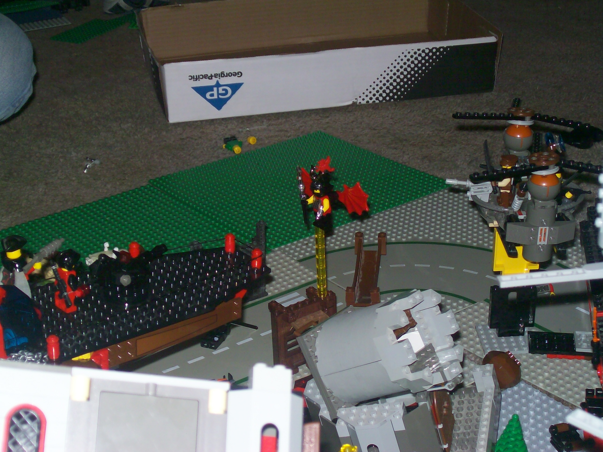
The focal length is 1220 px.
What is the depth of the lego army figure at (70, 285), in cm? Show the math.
Edges: (69, 248), (72, 312)
Real size ~ 4.4 cm
Size in pixels = sqrt((72 - 69)**2 + (312 - 248)**2) = 64 px
Depth = focal length * real size / size in pixels = 1220 * 4.4 / 64 = 83.9 cm
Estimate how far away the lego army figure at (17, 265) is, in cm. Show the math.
Edges: (19, 235), (24, 292)
Real size ~ 4.0 cm
Size in pixels = sqrt((24 - 19)**2 + (292 - 235)**2) = 57 px
Depth = focal length * real size / size in pixels = 1220 * 4.0 / 57 = 85.6 cm
